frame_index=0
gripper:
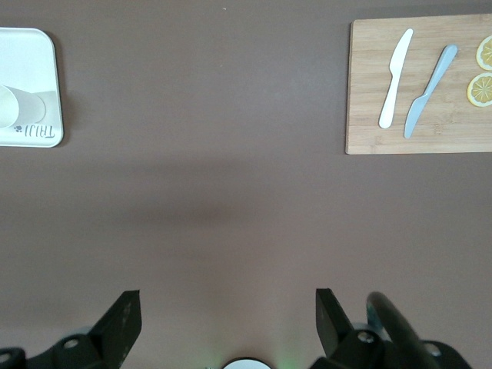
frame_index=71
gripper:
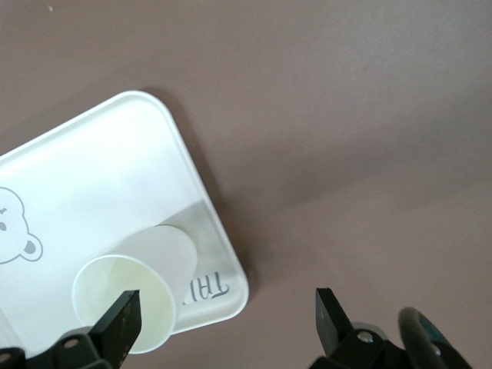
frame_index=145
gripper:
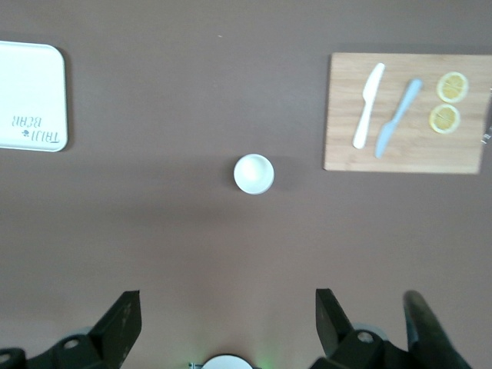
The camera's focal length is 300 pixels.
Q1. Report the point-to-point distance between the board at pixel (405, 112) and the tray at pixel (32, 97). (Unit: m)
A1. I'd say 0.798 m.

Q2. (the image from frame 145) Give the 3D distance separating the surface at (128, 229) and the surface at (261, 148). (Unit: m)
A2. Somewhere around 0.360 m.

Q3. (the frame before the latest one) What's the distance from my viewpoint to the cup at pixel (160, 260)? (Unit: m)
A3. Depth: 0.212 m.

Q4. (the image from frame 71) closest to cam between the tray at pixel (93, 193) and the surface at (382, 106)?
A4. The surface at (382, 106).

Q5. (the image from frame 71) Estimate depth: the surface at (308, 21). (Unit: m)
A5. Somewhere near 0.222 m.

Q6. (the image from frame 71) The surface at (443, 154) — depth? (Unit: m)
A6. Its depth is about 0.230 m.

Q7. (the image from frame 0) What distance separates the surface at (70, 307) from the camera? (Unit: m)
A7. About 0.687 m from the camera.

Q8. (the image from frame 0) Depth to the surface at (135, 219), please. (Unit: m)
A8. About 0.633 m from the camera.

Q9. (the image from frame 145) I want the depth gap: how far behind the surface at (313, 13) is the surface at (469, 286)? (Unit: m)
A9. Looks like 0.105 m.

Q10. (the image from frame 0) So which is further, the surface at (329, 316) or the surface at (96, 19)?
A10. The surface at (96, 19) is further.

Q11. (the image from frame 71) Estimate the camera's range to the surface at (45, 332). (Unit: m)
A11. About 0.328 m from the camera.

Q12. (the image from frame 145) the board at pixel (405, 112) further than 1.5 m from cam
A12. no

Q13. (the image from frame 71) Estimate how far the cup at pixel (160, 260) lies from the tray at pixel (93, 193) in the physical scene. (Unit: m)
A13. They're about 0.115 m apart.

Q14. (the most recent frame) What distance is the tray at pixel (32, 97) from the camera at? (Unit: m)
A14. It's 0.634 m away.

